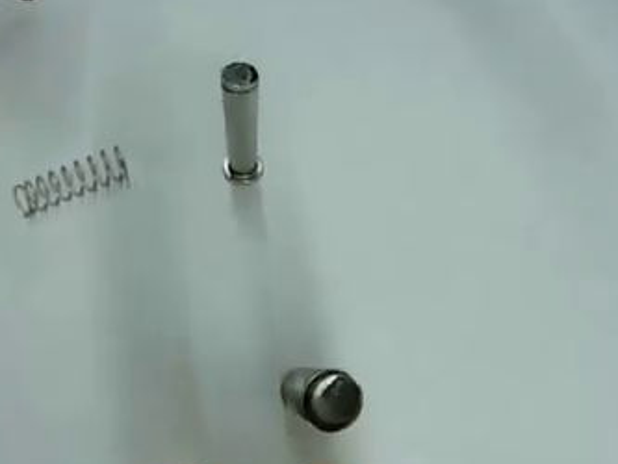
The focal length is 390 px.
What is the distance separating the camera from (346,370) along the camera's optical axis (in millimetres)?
139

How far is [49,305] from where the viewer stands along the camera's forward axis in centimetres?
13.0

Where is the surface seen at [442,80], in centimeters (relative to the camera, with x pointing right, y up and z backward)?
(7.8, 8.8, -20.5)

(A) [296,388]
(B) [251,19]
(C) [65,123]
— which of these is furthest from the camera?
(B) [251,19]

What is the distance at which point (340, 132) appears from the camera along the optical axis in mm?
178

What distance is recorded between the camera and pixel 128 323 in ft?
0.43

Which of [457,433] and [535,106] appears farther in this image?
[535,106]

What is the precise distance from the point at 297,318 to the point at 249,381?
0.03 m

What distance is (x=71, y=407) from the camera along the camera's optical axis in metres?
0.12

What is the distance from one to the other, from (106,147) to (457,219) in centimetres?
16.0

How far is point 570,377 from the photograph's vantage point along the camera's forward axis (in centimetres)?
15.4

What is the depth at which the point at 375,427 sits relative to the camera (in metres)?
0.13

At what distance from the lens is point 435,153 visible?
18.3 cm

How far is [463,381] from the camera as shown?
0.14 m

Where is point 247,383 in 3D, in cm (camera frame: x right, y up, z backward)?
(-2.1, -5.4, -13.2)

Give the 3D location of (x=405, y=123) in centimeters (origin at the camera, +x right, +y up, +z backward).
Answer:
(4.9, 5.4, -18.7)

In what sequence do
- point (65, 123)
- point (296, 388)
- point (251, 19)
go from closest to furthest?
point (296, 388)
point (65, 123)
point (251, 19)

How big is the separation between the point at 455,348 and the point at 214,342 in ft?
0.32

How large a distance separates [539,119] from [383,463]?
214 millimetres

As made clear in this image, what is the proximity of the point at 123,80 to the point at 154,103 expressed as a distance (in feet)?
0.09
